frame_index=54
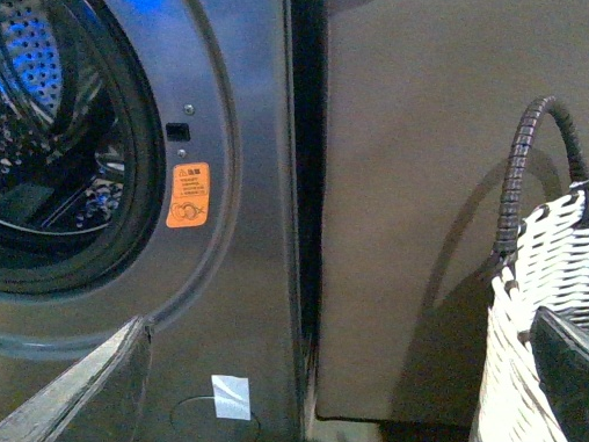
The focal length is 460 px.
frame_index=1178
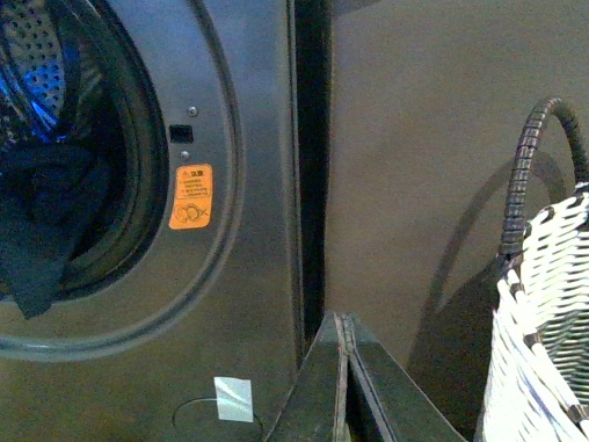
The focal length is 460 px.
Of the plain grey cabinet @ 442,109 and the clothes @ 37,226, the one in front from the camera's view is the plain grey cabinet.
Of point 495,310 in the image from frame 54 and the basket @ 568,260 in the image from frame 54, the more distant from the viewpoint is the basket @ 568,260 in the image from frame 54.
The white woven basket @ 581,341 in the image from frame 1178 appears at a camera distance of 44.0 centimeters.
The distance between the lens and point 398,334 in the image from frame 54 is 47.5 centimeters.
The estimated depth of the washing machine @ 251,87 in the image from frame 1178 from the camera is 33.6 centimeters.
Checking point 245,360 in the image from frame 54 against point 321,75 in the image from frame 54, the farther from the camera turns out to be point 245,360 in the image from frame 54.
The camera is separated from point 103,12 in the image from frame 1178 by 32.3 centimeters.
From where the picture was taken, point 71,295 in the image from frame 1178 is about 47.0 centimeters away.
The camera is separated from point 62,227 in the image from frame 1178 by 45.3 centimeters.
